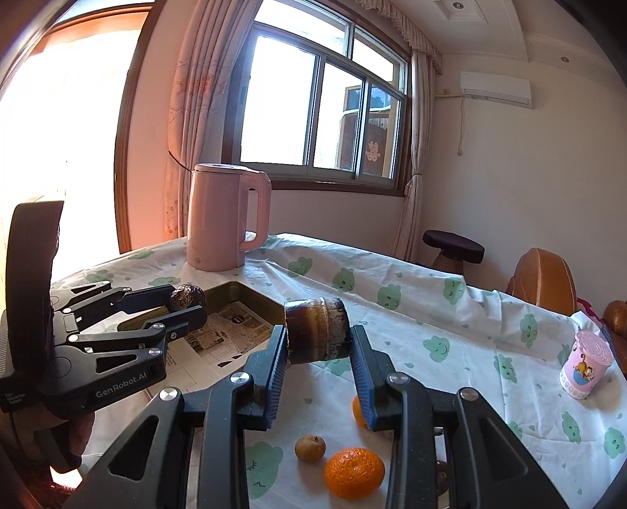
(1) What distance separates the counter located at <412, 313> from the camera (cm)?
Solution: 39.0 centimetres
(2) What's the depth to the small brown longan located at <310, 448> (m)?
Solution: 0.153 metres
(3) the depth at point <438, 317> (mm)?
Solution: 368 millimetres
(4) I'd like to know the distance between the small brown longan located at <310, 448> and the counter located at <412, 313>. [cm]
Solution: 29.9 centimetres
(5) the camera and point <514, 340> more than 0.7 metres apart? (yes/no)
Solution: no
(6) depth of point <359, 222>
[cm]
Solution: 191.6 centimetres
